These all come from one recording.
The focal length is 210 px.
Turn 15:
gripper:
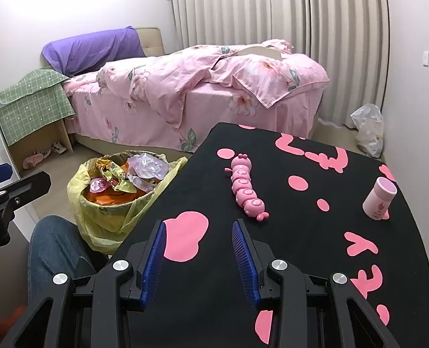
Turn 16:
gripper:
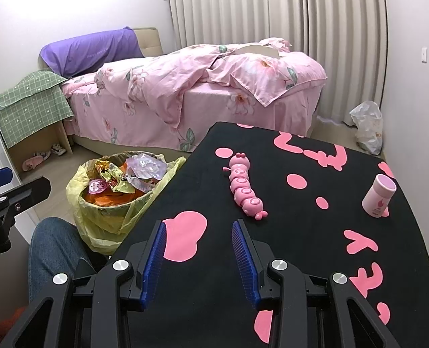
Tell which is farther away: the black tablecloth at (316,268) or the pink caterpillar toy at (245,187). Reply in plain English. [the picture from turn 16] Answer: Farther: the pink caterpillar toy
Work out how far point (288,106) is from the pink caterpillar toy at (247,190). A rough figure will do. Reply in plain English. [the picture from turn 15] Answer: Estimated: 41 cm.
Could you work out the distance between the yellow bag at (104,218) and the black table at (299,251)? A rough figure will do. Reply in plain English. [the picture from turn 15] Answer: approx 33 cm
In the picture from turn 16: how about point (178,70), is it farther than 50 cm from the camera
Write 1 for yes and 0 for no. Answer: 1
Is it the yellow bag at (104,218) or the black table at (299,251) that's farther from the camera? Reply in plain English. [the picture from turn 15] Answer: The yellow bag is deeper.
